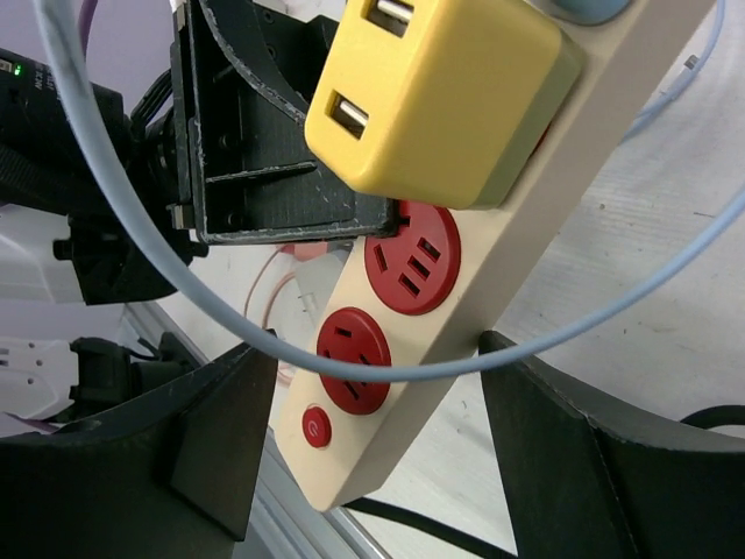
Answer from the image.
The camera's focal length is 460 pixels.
1. Copying the photo's arrangement of the yellow plug and the beige power strip onto a shelf, which side would the yellow plug occupy, left or right? Format: JSON
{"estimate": "left"}
2. To pass between the beige power strip and the yellow plug without going around either, which side of the yellow plug should the fingers skim past, left or right? Format: JSON
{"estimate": "right"}
